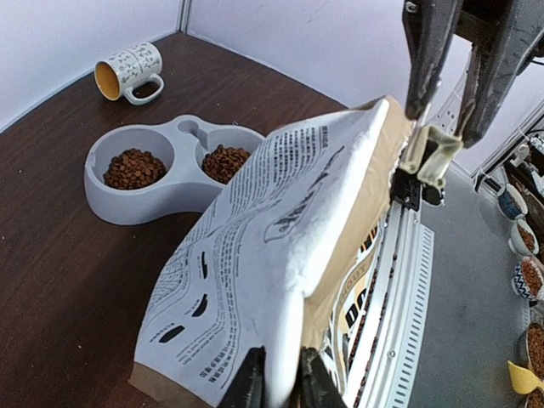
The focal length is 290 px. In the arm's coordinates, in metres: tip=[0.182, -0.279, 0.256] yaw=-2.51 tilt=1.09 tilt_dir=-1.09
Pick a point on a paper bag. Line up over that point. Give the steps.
Paper bag: at (281, 256)
Where the gripper would land: (221, 384)
Offset right in the image ≈ -0.005 m (measured parallel to the ground, though from here the point appears right of the landing spot)
Offset up in the image ≈ 0.034 m
Image right, in the arm's axes = (cos(yaw), sin(yaw)) = (cos(-2.51), sin(-2.51)) = (-0.807, -0.590)
Image up, in the arm's axes = (-sin(yaw), cos(yaw)) = (0.590, -0.807)
Move = offset right × image right + offset up × image up = -0.005 × (-0.807, -0.590) + 0.034 × (0.590, -0.807) = (0.024, -0.024) m
Goal = tip + move = (0.182, -0.279) + (0.024, -0.024) = (0.206, -0.303) m
Distance to move = √(0.024² + (-0.024)²) = 0.034 m
Lined up before the move (within 0.02 m)? 0.034 ≥ 0.02, so no
